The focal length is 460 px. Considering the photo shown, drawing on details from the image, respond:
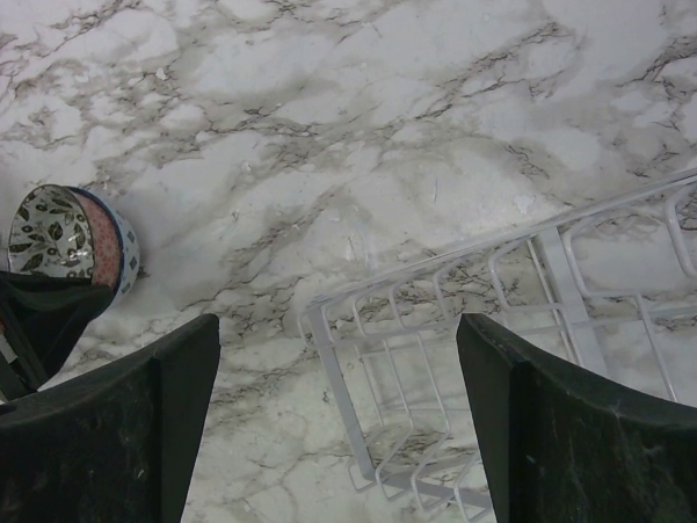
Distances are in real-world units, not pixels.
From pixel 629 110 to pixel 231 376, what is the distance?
391 mm

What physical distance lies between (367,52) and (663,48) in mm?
223

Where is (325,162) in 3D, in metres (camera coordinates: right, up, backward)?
(-0.020, 0.084, -0.389)

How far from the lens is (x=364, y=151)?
1.250ft

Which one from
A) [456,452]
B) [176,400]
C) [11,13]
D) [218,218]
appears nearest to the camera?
[176,400]

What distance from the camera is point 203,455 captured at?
42.3 centimetres

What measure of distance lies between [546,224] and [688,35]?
6.58 inches

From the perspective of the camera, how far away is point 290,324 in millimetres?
400

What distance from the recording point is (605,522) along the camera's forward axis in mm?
67

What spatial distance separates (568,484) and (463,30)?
0.366m

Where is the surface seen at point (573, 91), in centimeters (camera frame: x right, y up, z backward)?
(17.1, 13.0, -34.2)

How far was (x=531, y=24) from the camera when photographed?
0.348 meters

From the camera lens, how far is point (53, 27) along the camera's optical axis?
1.478ft

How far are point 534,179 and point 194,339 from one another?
0.303m

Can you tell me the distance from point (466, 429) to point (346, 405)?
102mm

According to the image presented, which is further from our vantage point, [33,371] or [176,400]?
[33,371]

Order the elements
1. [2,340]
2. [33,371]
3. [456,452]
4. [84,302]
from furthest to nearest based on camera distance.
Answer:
1. [456,452]
2. [84,302]
3. [33,371]
4. [2,340]

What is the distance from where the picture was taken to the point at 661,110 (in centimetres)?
32.8

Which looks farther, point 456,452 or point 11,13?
point 11,13

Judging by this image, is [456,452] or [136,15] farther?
[136,15]

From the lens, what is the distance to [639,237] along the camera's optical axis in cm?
33.4

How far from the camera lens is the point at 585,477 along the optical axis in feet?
0.223

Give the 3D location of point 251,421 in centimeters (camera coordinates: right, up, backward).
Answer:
(-8.8, -14.4, -41.1)
